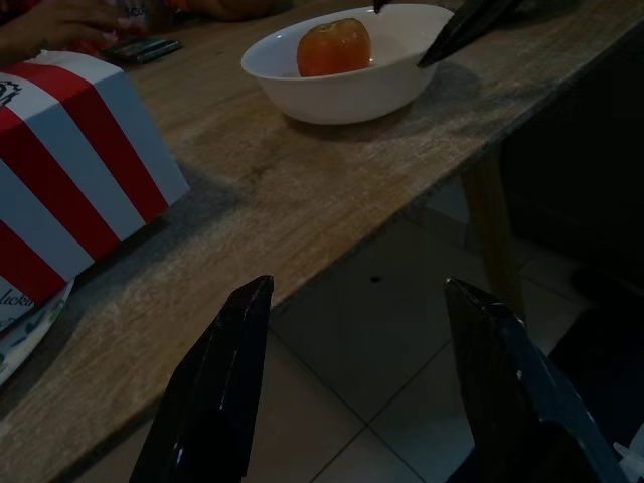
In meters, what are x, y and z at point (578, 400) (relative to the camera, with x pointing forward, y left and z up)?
(0.067, -0.041, -0.026)

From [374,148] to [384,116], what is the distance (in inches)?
1.75

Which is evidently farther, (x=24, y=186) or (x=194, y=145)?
(x=194, y=145)

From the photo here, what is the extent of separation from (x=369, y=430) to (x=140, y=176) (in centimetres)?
79.6

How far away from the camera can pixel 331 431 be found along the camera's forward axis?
34.34 inches

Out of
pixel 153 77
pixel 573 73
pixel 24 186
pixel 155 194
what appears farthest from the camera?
pixel 153 77

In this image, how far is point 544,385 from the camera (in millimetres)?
68

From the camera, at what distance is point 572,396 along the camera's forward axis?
67 mm

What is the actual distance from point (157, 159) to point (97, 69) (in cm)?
4.9

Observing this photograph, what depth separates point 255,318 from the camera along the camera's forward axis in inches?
3.47

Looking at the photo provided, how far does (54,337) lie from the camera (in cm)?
19.3

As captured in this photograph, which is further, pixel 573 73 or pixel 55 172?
pixel 573 73

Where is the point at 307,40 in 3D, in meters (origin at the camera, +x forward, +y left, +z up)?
(0.304, 0.015, 0.150)

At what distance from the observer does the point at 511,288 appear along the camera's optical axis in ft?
2.14

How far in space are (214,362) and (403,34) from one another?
0.33m

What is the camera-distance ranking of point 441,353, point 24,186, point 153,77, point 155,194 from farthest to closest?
point 441,353
point 153,77
point 155,194
point 24,186

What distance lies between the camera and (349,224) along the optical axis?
21.4cm

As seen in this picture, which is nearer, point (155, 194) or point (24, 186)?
point (24, 186)

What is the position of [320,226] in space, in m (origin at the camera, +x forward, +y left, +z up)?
(0.217, 0.004, 0.008)

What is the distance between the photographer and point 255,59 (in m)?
0.31

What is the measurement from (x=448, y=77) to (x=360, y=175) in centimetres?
14.0

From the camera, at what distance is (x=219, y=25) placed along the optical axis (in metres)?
0.64

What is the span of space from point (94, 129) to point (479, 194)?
46.9cm
